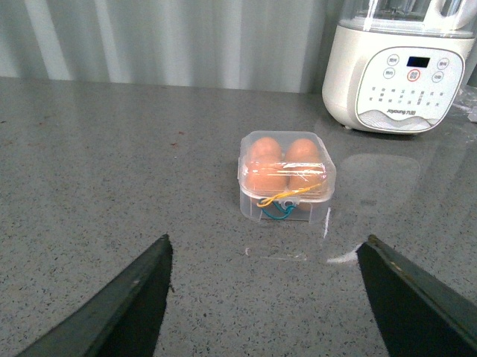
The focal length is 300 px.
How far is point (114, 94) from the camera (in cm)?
67.1
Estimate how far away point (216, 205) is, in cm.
33.6
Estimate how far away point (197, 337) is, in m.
0.208
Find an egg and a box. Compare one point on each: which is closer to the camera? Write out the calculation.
Egg: pixel (302, 148), depth ~ 33.1 cm
Box: pixel (287, 170), depth ~ 29.9 cm
Comparison: 29.9 < 33.1
Closer to the camera: box
